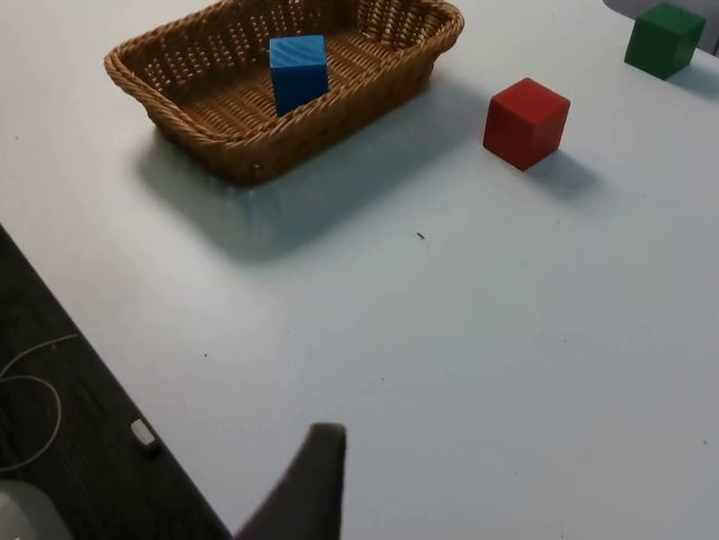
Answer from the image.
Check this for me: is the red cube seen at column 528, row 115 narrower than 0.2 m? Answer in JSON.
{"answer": true}
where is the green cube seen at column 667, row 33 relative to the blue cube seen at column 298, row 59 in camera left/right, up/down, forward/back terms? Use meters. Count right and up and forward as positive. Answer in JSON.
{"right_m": 0.354, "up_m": 0.047, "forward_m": 0.067}
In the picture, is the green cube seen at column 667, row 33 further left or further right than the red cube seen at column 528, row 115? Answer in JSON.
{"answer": "right"}
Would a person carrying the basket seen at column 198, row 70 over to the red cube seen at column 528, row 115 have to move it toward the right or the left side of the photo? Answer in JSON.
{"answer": "right"}
